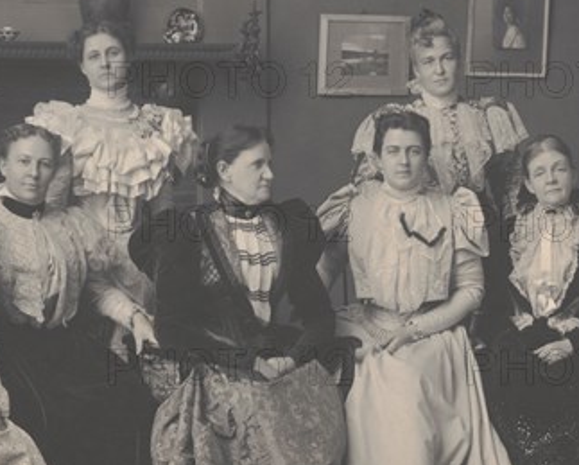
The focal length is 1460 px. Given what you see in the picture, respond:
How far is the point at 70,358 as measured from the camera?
14.5ft

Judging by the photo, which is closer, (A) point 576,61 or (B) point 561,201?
(B) point 561,201

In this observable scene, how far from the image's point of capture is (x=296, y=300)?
4.49 meters

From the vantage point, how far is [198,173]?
4566 millimetres

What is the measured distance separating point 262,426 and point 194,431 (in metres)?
0.21

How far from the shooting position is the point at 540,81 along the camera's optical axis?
575 cm

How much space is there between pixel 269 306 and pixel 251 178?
0.40 meters

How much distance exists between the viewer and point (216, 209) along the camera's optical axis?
174 inches

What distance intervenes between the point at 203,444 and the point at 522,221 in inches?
56.4

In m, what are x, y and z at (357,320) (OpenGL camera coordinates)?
(0.22, -0.28, -4.72)

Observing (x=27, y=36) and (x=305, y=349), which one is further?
(x=27, y=36)

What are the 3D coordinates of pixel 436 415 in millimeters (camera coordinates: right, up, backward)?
(466, -579, -4629)

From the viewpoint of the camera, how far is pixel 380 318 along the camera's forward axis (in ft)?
15.5

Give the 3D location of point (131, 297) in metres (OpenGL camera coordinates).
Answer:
(-0.50, -0.20, -4.62)

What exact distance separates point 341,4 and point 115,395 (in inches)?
79.2

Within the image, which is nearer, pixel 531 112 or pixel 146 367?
pixel 146 367

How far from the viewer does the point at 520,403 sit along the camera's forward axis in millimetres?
4727

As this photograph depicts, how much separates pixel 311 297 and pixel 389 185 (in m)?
0.51

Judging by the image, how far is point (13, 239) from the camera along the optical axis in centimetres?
434

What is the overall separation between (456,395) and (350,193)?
29.3 inches

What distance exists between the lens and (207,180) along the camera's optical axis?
4.42m
